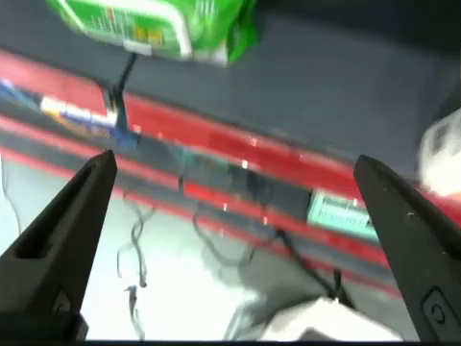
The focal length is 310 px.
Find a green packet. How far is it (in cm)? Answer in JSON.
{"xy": [200, 30], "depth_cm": 25.4}
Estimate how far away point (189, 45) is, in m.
0.275
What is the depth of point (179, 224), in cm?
113.8
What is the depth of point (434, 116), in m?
0.289
